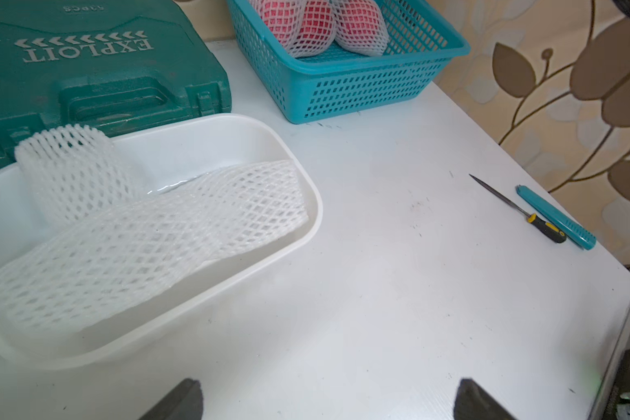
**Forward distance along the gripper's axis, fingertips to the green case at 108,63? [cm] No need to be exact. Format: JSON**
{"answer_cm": 28}

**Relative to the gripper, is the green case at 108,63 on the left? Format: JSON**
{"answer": true}

